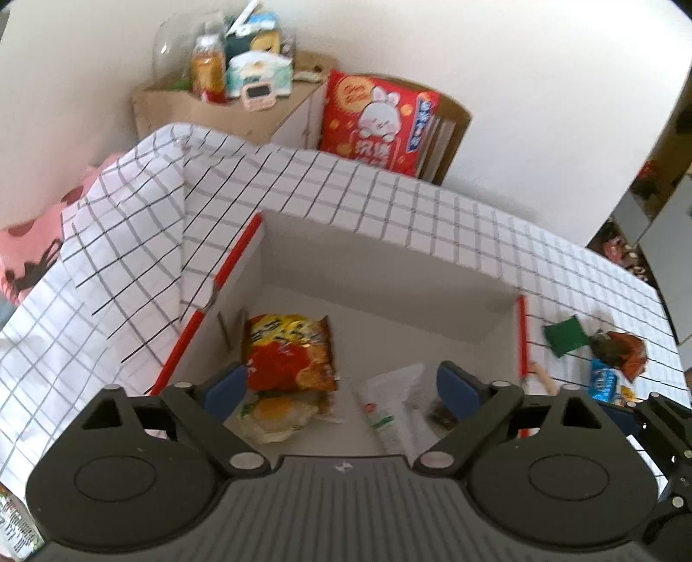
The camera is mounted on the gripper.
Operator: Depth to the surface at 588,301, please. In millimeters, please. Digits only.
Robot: 453
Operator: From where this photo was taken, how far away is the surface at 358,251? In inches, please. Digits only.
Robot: 12.2
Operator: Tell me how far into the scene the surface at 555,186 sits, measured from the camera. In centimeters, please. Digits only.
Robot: 104.4
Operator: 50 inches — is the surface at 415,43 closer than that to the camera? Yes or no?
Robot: Yes.
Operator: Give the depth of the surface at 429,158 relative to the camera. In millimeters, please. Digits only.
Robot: 1044
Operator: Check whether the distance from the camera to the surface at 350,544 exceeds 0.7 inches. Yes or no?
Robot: Yes.
